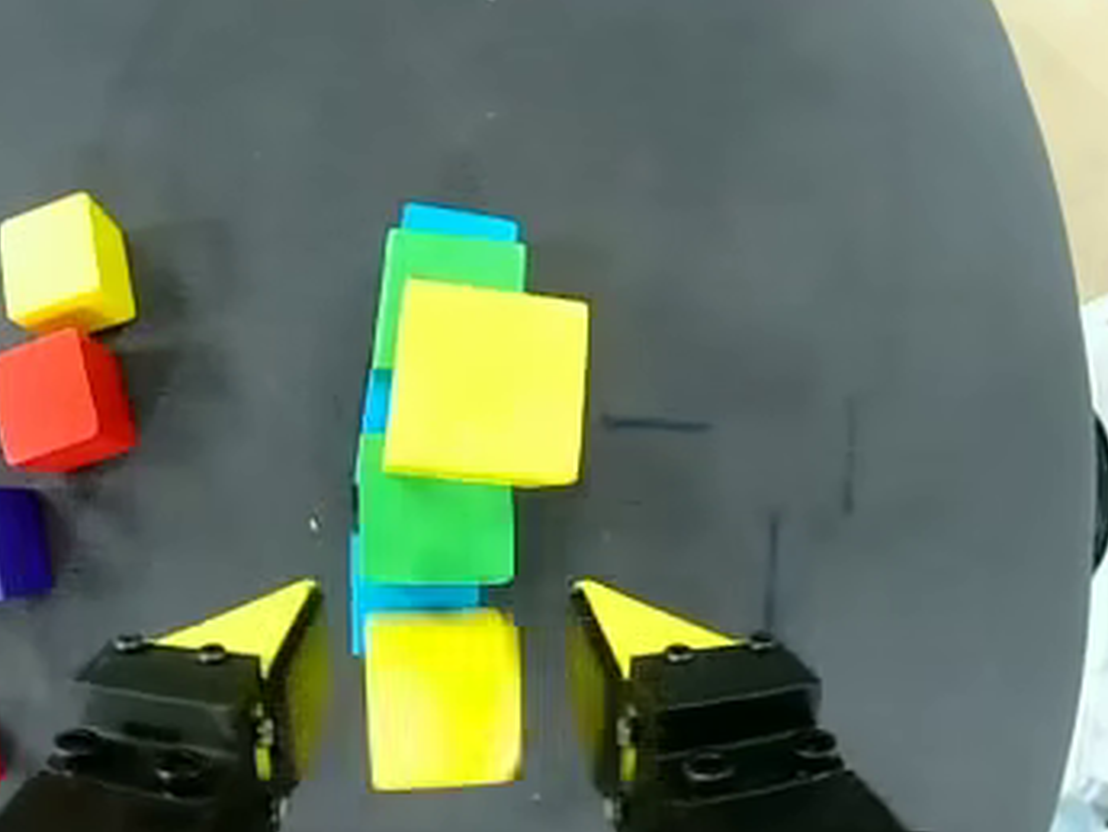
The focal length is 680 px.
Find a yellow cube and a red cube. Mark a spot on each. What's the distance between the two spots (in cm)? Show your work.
Yellow cube: pixel (489, 367), depth ≈ 10.5 cm
Red cube: pixel (59, 403), depth ≈ 14.9 cm
Offset across the image ≈ 10.7 cm
Depth offset = 14.9 - 10.5 = 4.4 cm
Total distance = sqrt(offset across the image^2 + depth offset^2) = sqrt(10.7^2 + 4.4^2) = 11.6 cm
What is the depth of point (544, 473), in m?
0.102
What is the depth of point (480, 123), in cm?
21.6
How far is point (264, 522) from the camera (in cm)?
17.8
